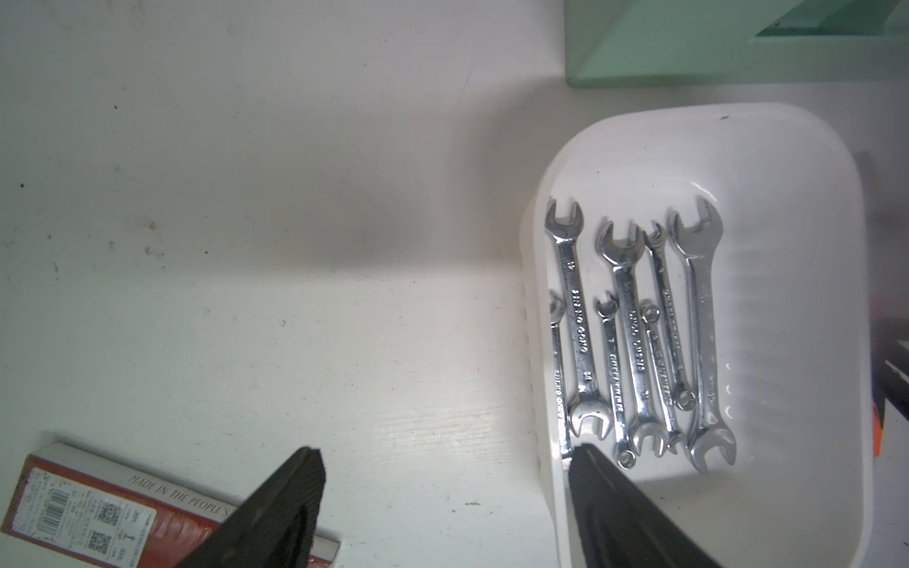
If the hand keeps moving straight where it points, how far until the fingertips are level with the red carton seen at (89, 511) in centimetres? That'd be 4.8 cm.
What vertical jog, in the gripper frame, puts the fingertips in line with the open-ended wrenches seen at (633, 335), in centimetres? Go 4.1 cm down.
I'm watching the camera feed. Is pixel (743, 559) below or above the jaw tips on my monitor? Pixel (743, 559) appears below the jaw tips in the photo.
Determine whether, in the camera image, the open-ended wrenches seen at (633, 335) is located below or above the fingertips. The open-ended wrenches seen at (633, 335) appears above the fingertips in the camera image.
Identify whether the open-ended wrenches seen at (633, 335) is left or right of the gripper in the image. Going by the photo, right.
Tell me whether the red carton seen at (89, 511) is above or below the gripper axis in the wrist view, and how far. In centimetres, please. Should be 11.3 cm down.
